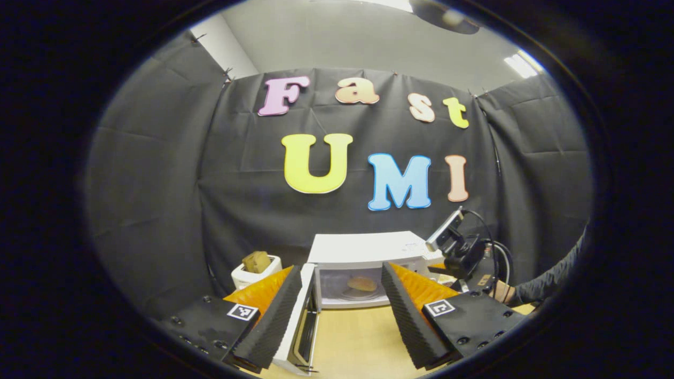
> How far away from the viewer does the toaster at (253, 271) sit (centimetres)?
48.7cm
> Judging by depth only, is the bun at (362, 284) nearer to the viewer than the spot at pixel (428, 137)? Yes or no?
yes
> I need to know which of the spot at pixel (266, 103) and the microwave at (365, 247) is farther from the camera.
the spot at pixel (266, 103)
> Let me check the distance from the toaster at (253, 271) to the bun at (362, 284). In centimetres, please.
41.3cm
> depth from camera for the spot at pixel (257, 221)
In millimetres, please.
759mm
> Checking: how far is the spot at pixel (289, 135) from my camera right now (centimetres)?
82.6cm
